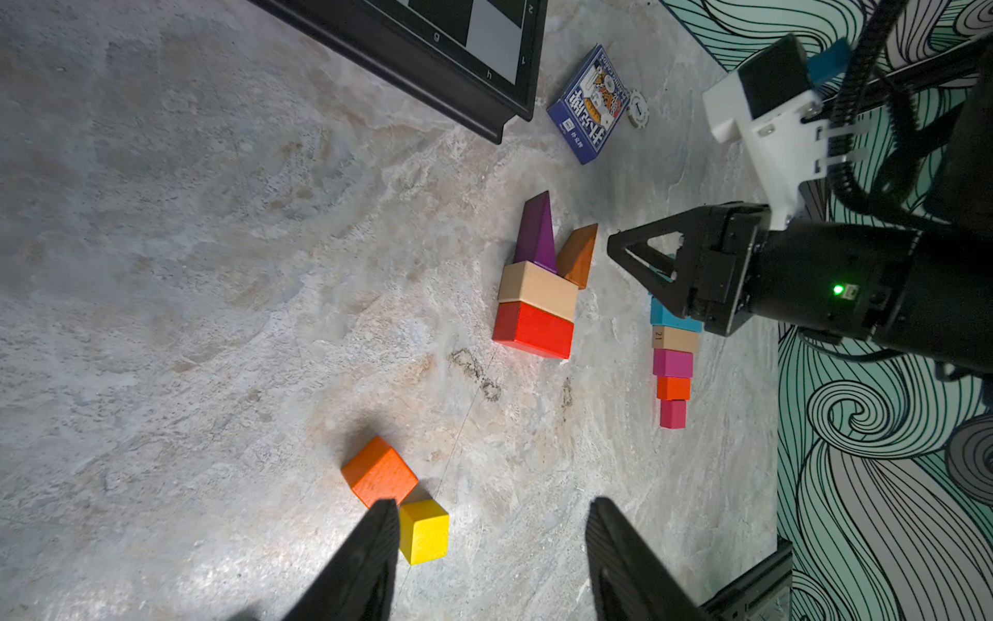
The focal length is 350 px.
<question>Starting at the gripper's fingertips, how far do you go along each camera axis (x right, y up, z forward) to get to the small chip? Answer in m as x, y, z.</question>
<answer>(0.164, 0.260, 0.291)</answer>
